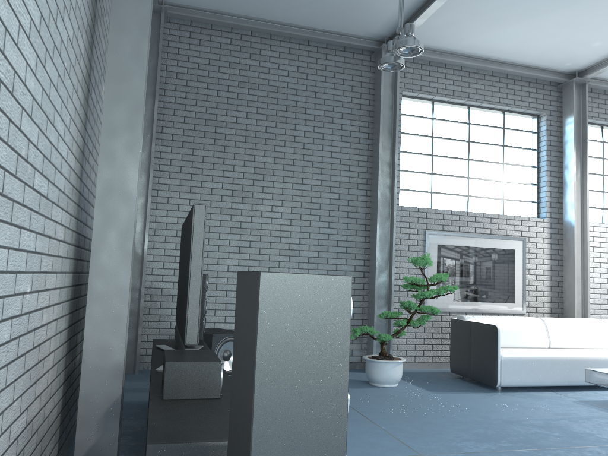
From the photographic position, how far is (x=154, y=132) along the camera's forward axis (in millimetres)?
5576

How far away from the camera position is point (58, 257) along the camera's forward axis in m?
2.37

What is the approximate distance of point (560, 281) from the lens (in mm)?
7156

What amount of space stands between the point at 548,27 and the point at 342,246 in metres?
3.43

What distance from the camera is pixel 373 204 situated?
6.33 meters

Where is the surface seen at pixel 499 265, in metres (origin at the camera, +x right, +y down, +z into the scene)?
(2.57, 0.49, 6.91)

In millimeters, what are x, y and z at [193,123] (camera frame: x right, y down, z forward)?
(-1254, -1186, 5994)

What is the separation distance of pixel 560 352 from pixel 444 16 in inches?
151

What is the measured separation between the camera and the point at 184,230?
3.63m

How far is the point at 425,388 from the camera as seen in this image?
5.30 metres

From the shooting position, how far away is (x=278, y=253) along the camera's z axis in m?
6.13

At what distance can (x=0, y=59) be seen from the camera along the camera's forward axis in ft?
4.50

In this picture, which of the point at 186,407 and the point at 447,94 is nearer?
the point at 186,407

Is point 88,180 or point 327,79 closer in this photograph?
point 88,180

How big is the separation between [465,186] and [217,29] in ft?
12.4

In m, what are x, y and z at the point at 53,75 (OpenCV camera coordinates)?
(-0.96, -0.58, 2.01)

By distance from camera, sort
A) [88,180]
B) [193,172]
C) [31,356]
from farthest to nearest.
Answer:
[193,172]
[88,180]
[31,356]

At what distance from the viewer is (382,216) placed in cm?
630

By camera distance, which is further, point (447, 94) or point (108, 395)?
point (447, 94)

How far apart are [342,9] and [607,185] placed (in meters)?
4.84

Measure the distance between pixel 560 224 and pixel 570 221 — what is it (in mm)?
238

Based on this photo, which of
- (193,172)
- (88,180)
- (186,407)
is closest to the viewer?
(186,407)

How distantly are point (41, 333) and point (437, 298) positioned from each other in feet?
17.4
